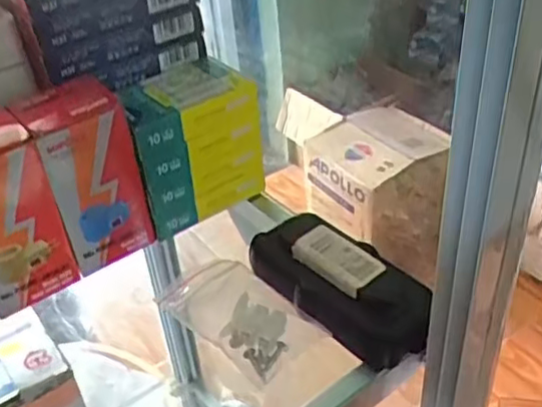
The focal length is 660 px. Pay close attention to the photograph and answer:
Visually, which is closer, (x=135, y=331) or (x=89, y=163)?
(x=89, y=163)

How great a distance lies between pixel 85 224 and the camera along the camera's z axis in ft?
1.195

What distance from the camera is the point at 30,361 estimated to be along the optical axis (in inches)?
20.73

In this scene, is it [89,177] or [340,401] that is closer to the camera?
[340,401]

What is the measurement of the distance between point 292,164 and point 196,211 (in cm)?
128.3

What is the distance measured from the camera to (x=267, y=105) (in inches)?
66.58

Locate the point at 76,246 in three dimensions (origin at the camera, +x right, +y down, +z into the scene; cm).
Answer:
(-10.9, 2.4, 36.9)

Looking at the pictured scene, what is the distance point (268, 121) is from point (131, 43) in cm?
132.4

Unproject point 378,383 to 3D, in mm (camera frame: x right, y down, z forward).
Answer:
(52, 88, 321)

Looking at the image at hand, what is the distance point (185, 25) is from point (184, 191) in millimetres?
100

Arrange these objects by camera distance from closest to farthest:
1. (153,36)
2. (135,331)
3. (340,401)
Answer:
(340,401)
(153,36)
(135,331)

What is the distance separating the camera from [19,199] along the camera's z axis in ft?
1.094

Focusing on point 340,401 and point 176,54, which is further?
point 176,54

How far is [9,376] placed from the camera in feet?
1.697

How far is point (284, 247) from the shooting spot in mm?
362

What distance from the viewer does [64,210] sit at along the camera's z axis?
1.156 feet

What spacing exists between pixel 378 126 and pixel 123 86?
1095mm

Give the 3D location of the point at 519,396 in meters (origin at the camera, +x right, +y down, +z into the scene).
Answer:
(0.443, 0.344, 1.173)

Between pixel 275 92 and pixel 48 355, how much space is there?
119.7 cm

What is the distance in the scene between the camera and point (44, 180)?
336mm

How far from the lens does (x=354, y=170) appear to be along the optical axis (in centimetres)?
132.7

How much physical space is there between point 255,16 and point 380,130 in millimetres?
389

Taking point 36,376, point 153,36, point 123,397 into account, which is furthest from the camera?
point 123,397
